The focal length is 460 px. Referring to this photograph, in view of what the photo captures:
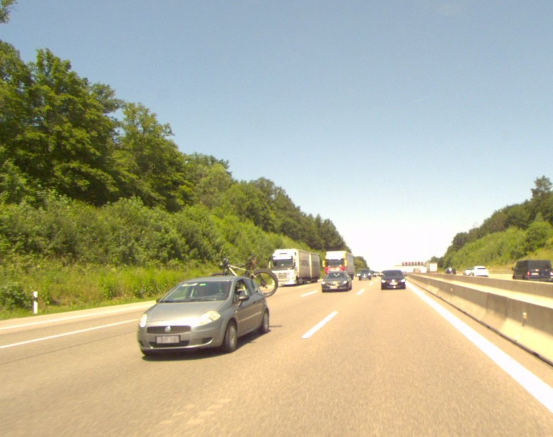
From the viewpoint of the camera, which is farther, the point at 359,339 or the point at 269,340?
the point at 269,340

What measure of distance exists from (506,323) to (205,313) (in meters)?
6.07

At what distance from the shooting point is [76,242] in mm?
37841

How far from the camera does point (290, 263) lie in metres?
51.8

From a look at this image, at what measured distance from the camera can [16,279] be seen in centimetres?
2839

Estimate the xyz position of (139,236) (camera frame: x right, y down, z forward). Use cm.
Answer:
(-1147, 191, 4584)

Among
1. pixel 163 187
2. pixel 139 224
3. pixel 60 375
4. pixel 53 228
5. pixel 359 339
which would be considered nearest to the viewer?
pixel 60 375

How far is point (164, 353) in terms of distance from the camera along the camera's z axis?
8.63 meters

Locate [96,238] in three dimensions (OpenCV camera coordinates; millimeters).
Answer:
(-12511, 1809, 38287)

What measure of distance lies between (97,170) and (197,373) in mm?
55360

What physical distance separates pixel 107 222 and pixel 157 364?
32458 millimetres

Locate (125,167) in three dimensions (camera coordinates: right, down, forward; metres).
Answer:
(-18.00, -5.99, 66.98)

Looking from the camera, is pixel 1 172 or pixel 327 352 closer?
pixel 327 352

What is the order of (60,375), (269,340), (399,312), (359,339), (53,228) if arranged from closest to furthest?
(60,375)
(359,339)
(269,340)
(399,312)
(53,228)

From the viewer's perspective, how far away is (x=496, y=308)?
956 centimetres

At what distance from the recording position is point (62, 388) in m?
7.73

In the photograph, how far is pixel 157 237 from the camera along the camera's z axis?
156 feet

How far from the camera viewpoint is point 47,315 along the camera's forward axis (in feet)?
80.4

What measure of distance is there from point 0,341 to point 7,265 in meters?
15.7

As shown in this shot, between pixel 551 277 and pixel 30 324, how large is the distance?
29.9 meters

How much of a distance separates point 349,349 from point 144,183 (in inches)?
2900

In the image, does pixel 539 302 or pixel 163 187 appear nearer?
pixel 539 302

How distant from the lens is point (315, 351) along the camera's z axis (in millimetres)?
9136
